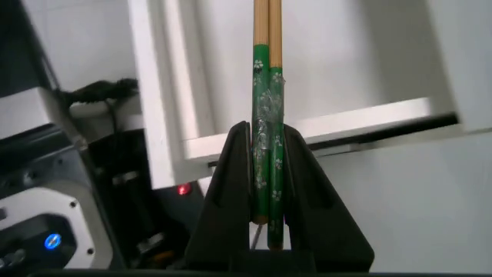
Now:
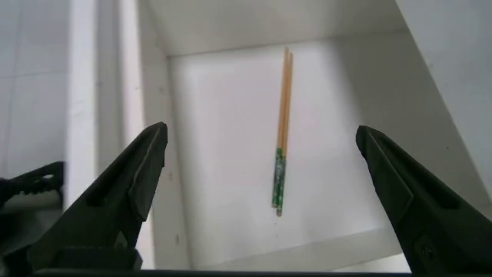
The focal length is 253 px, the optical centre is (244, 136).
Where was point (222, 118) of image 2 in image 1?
[241, 33]
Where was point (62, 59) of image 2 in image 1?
out of view
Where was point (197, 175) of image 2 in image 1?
[221, 82]
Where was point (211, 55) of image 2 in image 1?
out of view
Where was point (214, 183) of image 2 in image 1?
[235, 89]
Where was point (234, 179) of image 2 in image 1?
[252, 86]
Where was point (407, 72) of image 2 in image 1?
out of view
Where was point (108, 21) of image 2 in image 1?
out of view
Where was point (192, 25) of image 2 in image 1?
out of view
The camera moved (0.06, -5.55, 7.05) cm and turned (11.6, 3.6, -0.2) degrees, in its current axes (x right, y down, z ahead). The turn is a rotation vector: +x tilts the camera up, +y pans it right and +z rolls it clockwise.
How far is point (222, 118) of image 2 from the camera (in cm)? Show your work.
Same point in image 1: (241, 33)
Lens distortion: small
Corrected for the turn = (241, 33) rotated by (-11.6, -3.6, 0.2) degrees = (226, 89)
Parallax in y = 89 − 118 = -29 px
Pixels from centre = 89 − 136 = -47 px
Depth = (focal length × move down − pixels from centre × move ahead) / parallax = (253 × (-5.55) − (-47) × 7.05) / (-29) = (-1404.15 − (-331.35)) / (-29) = -1072.8 / (-29) = 37.0 cm
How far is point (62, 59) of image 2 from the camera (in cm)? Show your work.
Same point in image 1: out of view, so can't triangulate
Depth ≈ 85.4 cm
